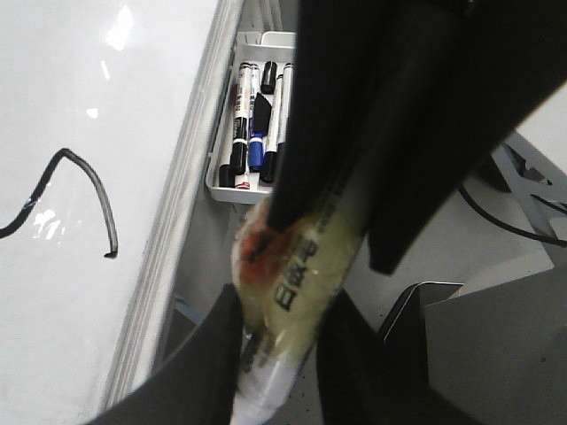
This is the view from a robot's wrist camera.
[request] point (x=205, y=37) or point (x=32, y=39) nearer to camera
(a) point (x=32, y=39) (b) point (x=205, y=37)
[reply] a
[request] point (x=328, y=356) or point (x=538, y=21) nearer to camera
(a) point (x=328, y=356) (b) point (x=538, y=21)
[reply] b
[request] How far is point (x=392, y=167) from me, looking through this camera?
(a) 0.112 metres (b) 0.079 metres (c) 0.159 metres (d) 0.225 metres
[reply] b
[request] Give the depth of point (x=372, y=374) relative to the camera.
(a) 0.117 metres (b) 0.076 metres
[reply] b
[request] How far away from the viewer does point (x=388, y=47) sit?
(a) 0.117 metres (b) 0.071 metres
[reply] b
